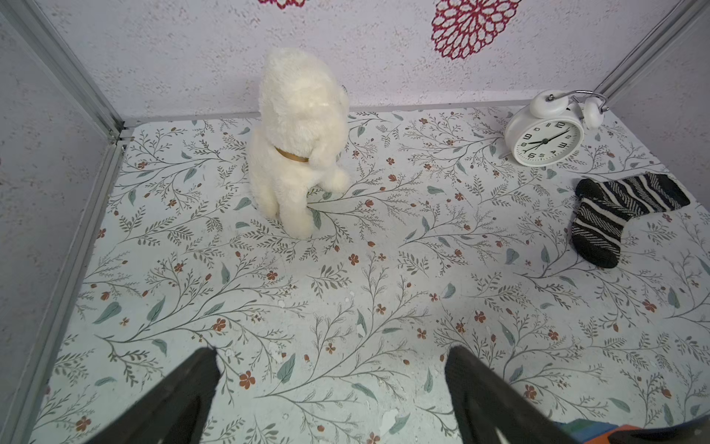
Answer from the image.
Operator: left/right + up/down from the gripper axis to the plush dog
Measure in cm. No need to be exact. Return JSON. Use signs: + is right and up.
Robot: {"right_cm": -4, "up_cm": 3}
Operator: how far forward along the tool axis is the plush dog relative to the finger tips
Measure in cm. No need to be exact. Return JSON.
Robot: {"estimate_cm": 23}
